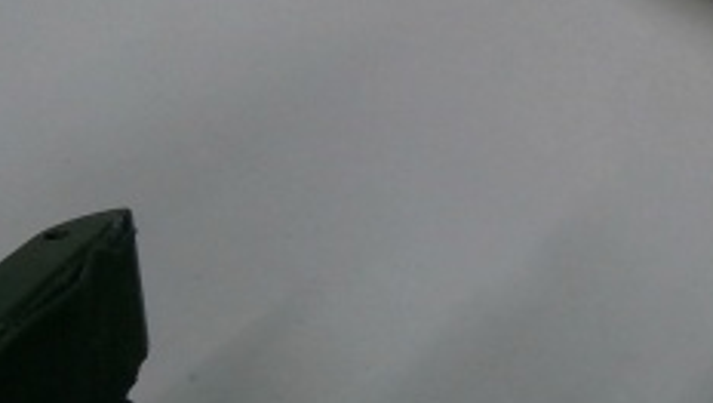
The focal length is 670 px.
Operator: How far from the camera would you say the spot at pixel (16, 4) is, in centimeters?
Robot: Looks like 17.2 cm.
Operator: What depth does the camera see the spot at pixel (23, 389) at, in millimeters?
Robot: 65 mm.
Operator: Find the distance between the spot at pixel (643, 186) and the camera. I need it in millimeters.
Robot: The spot at pixel (643, 186) sits about 143 mm away.
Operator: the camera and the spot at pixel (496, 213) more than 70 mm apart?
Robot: yes
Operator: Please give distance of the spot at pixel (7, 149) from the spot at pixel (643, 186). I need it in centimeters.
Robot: roughly 13.9 cm
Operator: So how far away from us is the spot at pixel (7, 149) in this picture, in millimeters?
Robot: Somewhere near 148 mm.
